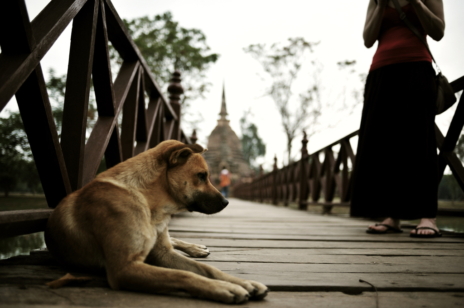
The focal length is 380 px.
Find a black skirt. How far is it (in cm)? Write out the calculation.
Location: (397, 145)
Edge pixels: (392, 217), (403, 63)
Apparent size = sqrt((403 - 392)^2 + (217 - 63)^2) = 154 px
Actual size: about 85.8 cm
Depth = focal length * actual size / apparent size = 380 * 85.8 / 154 = 211.7 cm
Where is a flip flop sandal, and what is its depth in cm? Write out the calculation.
Location: (384, 231)
Edge pixels: (365, 230), (402, 229)
Apparent size = sqrt((402 - 365)^2 + (230 - 229)^2) = 37 px
Actual size: about 21.4 cm
Depth = focal length * actual size / apparent size = 380 * 21.4 / 37 = 219.8 cm
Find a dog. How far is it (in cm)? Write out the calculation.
Location: (141, 225)
Edge pixels: (63, 199), (267, 288)
Apparent size = sqrt((267 - 63)^2 + (288 - 199)^2) = 223 px
Actual size: about 75.8 cm
Depth = focal length * actual size / apparent size = 380 * 75.8 / 223 = 129.2 cm
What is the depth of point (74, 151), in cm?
146.6
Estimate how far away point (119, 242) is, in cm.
119.9
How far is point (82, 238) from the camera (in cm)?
126.7
